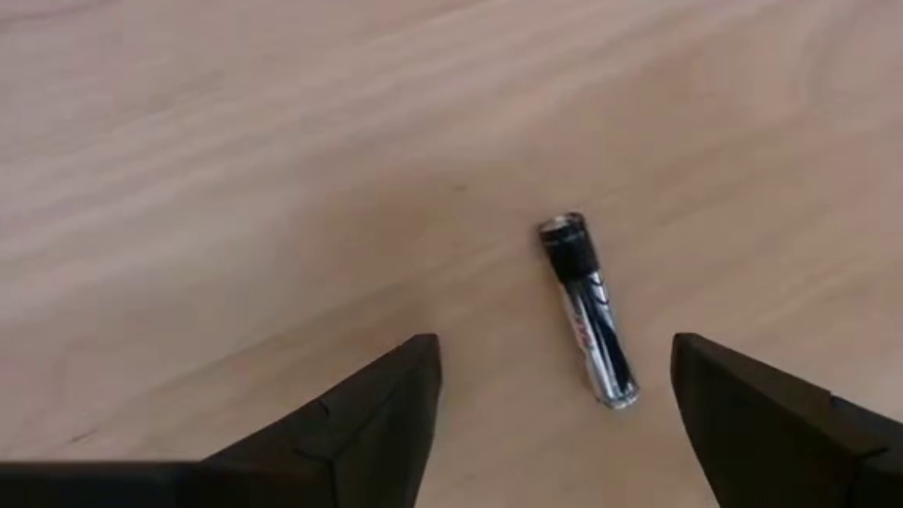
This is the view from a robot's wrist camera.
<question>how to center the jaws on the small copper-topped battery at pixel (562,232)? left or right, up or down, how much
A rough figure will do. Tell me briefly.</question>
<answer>It needs 1 millimeter right and 27 millimeters up.</answer>
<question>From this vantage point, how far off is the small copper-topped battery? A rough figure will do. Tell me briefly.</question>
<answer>I'd say 103 millimeters.</answer>
